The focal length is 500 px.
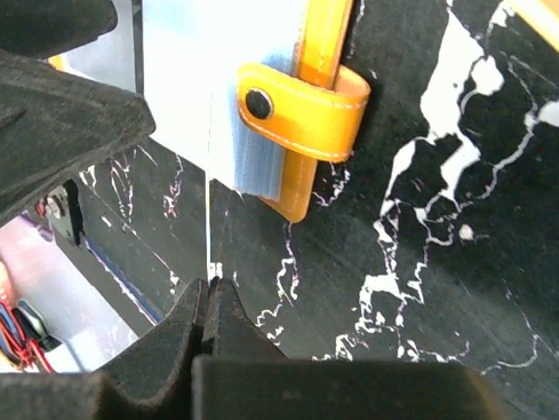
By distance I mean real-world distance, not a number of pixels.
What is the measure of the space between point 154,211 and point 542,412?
201mm

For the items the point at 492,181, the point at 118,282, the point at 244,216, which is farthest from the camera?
the point at 118,282

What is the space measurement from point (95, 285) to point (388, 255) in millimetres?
318

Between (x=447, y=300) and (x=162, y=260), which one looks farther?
(x=162, y=260)

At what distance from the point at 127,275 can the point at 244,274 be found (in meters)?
0.156

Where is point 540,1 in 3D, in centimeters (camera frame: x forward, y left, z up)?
(6.8, -3.3, 2.7)

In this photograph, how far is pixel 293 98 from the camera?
0.453 ft

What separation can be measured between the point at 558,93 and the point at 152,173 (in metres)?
0.192

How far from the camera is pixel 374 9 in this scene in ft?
0.440

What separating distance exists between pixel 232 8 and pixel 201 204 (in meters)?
0.103

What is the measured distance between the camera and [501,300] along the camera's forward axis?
145mm

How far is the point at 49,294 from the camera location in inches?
22.53

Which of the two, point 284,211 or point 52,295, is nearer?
point 284,211

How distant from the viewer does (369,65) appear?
0.465ft

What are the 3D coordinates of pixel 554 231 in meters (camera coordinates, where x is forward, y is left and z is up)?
(0.126, -0.067, -0.005)

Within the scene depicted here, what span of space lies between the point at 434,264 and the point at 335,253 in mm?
40

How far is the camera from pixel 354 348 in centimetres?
20.1

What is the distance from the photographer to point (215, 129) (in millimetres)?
188

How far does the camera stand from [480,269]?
145 mm

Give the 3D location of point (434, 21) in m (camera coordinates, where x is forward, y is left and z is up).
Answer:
(0.125, -0.037, 0.045)

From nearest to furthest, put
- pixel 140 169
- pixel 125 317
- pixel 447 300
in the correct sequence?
1. pixel 447 300
2. pixel 140 169
3. pixel 125 317

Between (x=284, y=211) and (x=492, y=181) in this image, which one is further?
(x=284, y=211)

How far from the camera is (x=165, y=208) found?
0.263m
